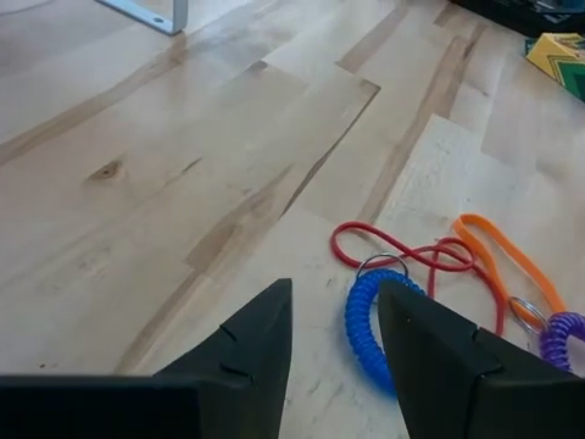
> Which way is the blue coil at pixel (369, 354), left or right of the gripper jaws?
Right.
> Is the purple coil at pixel (568, 323) less than 9.7 inches from the gripper's fingertips?
Yes.
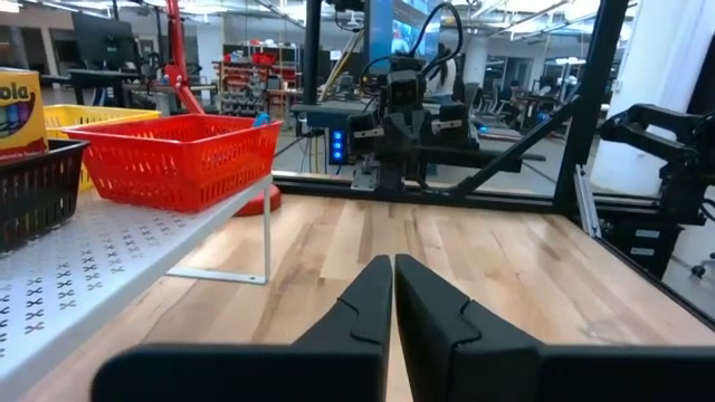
> Which way is the box at pixel (24, 134), left or right of the gripper jaws?
Left.
> Is the rack at pixel (75, 275) less than 6 inches from the gripper's fingertips?
No.
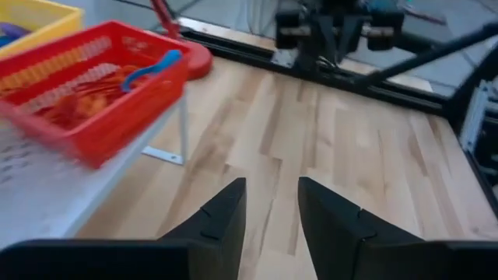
> Which way is the yellow basket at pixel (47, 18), left or right of the gripper jaws?
Left.
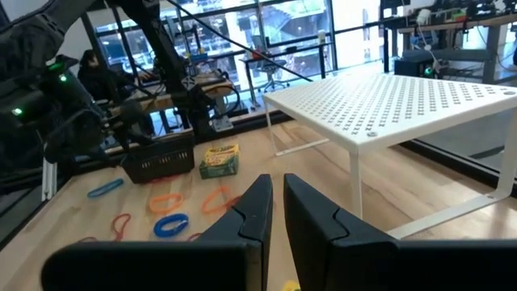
> Which way is the white perforated metal rack at pixel (370, 111), left or right of the gripper jaws?
Right.
